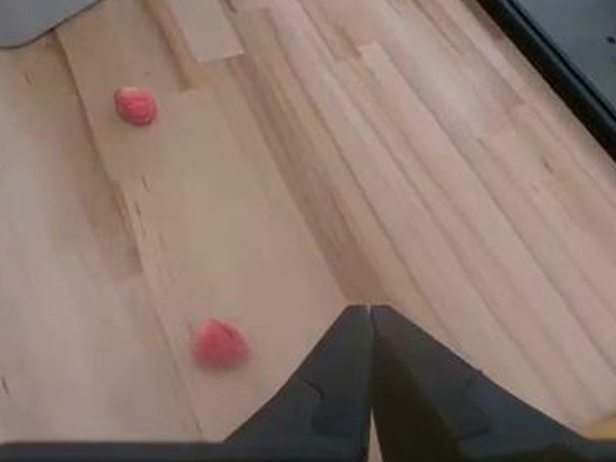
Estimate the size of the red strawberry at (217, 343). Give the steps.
Real size ≈ 2.8 cm
Opposite edges: (195, 343), (245, 343)
Size in the image = 245 − 195 = 50 px
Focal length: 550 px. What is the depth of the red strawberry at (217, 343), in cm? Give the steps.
Depth = focal length × real size / size in the image = 550 × 2.8 / 50 = 30.8 cm
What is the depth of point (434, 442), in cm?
6.6
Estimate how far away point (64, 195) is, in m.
0.355
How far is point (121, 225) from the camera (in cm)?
35.1
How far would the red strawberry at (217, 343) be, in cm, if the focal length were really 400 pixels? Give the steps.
Depth = focal length × real size / size in the image = 400 × 2.8 / 50 = 22.4 cm
